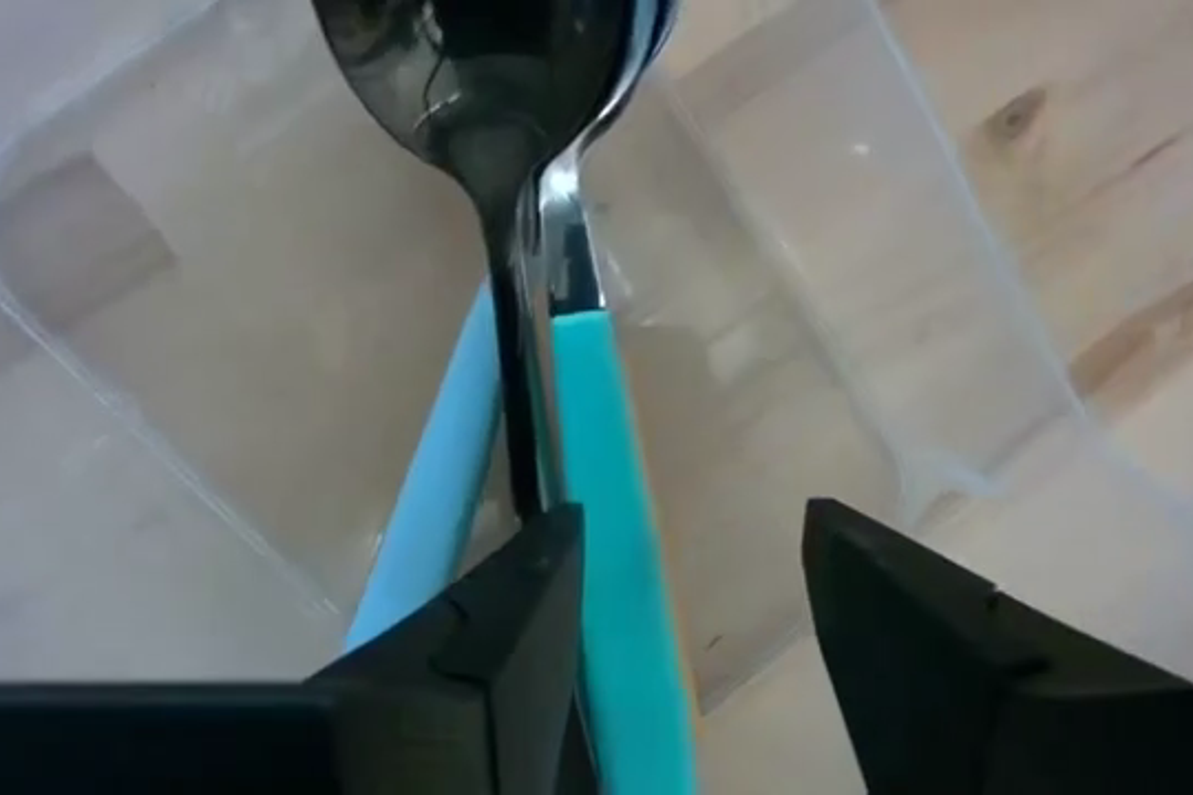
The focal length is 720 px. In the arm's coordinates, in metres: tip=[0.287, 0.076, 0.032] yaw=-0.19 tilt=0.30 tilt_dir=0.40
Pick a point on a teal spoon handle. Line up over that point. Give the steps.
Teal spoon handle: at (606, 550)
Going straight down, the gripper lands at: (627, 455)
Gap right in the image ≈ -0.013 m
Gap up in the image ≈ -0.006 m
Image right, in the arm's axes = (cos(yaw), sin(yaw)) = (cos(-0.19), sin(-0.19)) = (0.982, -0.189)
Image up, in the arm's axes = (-sin(yaw), cos(yaw)) = (0.189, 0.982)
Move = gap right × image right + gap up × image up = -0.013 × (0.982, -0.189) + (-0.006) × (0.189, 0.982) = (-0.014, -0.003) m
Goal = tip + move = (0.287, 0.076) + (-0.014, -0.003) = (0.273, 0.073) m
Length of the move = √((-0.014)² + (-0.003)²) = 0.014 m
Lined up before moving (within 0.02 m)? 0.014 < 0.02, so yes
